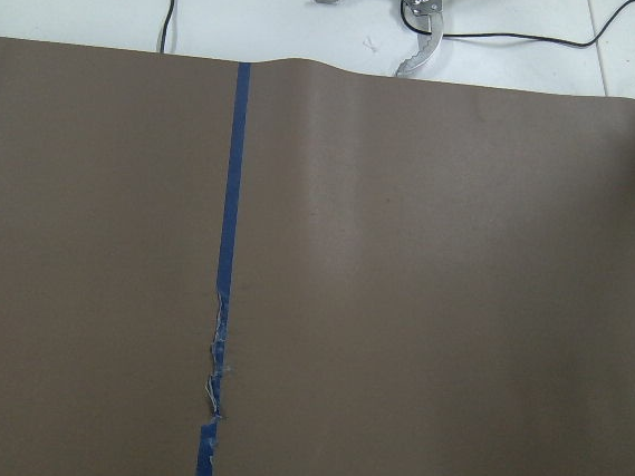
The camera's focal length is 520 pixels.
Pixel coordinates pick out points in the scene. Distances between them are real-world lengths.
| the spot at (574, 191) distance from the spot at (124, 358) | 37cm |
| less depth (the spot at (45, 360) vs the spot at (258, 178)) | the spot at (45, 360) |
| less depth (the spot at (124, 358) vs the spot at (570, 300)) | the spot at (124, 358) |
| the spot at (246, 120) range from camera | 42cm |
| the spot at (311, 163) z-depth | 41cm |
| measured depth of the spot at (574, 191) | 43cm |
| the spot at (45, 360) to the spot at (258, 178) dist | 20cm |
